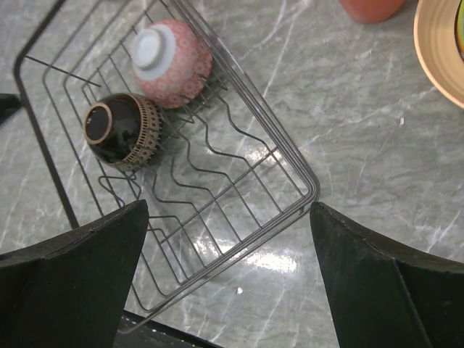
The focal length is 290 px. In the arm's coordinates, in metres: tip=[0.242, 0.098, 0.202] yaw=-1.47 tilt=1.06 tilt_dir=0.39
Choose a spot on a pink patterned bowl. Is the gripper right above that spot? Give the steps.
Pink patterned bowl: at (170, 57)
Where the gripper would land: (312, 206)
Offset right in the picture ≈ -0.142 m
Offset up in the picture ≈ 0.171 m
Picture right, in the arm's axes = (cos(yaw), sin(yaw)) = (cos(-1.47), sin(-1.47)) = (0.101, -0.995)
Picture up, in the arm's axes = (-sin(yaw), cos(yaw)) = (0.995, 0.101)
Move = offset right · picture right + offset up · picture up = -0.142 · (0.101, -0.995) + 0.171 · (0.995, 0.101) = (0.156, 0.159) m
Target = tip + move = (0.242, 0.098) + (0.156, 0.159) = (0.398, 0.257) m
Length of the move = √(0.156² + 0.159²) = 0.223 m
Lined up (within 0.02 m)? 0.223 ≥ 0.02, so no
